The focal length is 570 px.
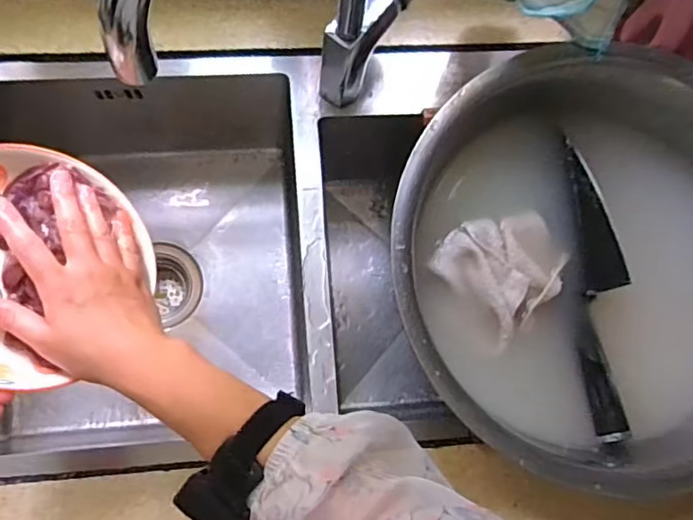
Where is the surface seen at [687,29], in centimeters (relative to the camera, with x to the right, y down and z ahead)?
(29.3, -19.7, 50.2)

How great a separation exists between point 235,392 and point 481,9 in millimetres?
487

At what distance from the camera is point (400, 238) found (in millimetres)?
447

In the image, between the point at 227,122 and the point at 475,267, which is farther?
the point at 227,122

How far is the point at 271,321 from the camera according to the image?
28.31 inches

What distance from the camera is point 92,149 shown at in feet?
2.45

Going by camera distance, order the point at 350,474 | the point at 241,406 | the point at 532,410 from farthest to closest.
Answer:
the point at 532,410 → the point at 241,406 → the point at 350,474

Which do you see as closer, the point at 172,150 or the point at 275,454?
the point at 275,454

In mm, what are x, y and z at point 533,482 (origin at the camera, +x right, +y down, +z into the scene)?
(172, 204, 512)

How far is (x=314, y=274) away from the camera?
554 millimetres

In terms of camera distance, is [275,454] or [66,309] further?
[66,309]

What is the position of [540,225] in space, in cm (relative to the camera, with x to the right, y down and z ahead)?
(17.9, -3.1, 52.8)

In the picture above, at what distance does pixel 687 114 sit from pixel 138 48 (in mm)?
484

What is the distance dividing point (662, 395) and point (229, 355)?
19.22 inches

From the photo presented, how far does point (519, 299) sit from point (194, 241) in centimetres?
42.8

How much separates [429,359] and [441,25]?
0.38 m

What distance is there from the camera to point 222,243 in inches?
29.08

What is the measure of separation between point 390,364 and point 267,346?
0.515ft

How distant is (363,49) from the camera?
526 millimetres

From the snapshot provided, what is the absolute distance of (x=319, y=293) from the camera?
548 millimetres

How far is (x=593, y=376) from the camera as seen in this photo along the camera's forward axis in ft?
1.64

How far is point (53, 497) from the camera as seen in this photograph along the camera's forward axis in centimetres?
48.6

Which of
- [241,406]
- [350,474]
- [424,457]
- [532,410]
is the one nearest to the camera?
[350,474]
